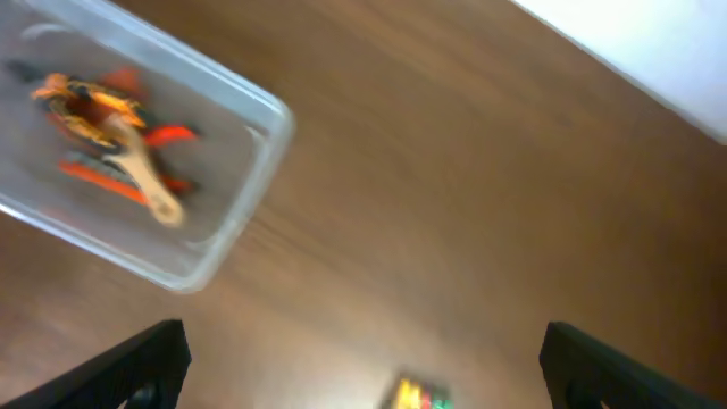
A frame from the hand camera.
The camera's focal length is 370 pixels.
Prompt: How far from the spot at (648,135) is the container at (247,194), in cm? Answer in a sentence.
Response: distance from the container at (247,194) to the spot at (648,135) is roughly 54 cm

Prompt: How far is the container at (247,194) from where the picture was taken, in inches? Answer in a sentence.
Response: From where the picture was taken, the container at (247,194) is about 16 in away.

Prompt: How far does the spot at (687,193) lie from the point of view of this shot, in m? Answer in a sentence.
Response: The camera is separated from the spot at (687,193) by 0.51 m.

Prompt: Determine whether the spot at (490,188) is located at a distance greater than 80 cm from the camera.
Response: No.

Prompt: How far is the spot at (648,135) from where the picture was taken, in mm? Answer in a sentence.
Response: The camera sees the spot at (648,135) at a depth of 501 mm.

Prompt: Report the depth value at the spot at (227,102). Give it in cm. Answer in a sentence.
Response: Relative to the camera, the spot at (227,102) sits at a depth of 41 cm.

